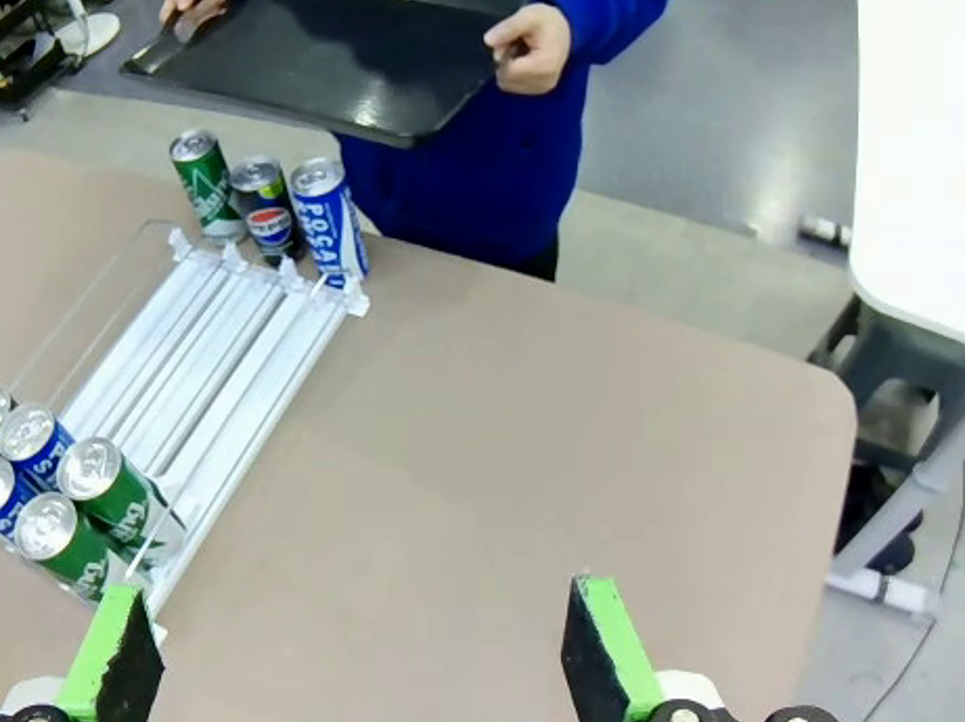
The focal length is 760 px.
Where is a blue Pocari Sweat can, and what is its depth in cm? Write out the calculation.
Location: (323, 201)
Endpoints: (304, 230), (356, 214)
Size in pixels = √((356 − 304)² + (230 − 214)²) = 54 px
Physical size ≈ 5.1 cm
Distance from the camera = focal length × physical size / size in pixels = 760 × 5.1 / 54 = 71.8 cm
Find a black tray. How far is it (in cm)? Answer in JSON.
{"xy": [373, 55], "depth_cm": 71.1}
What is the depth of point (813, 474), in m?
0.569
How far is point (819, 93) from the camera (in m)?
2.167
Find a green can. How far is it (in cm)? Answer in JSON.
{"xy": [197, 155], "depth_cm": 73.2}
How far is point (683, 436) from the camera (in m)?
0.612
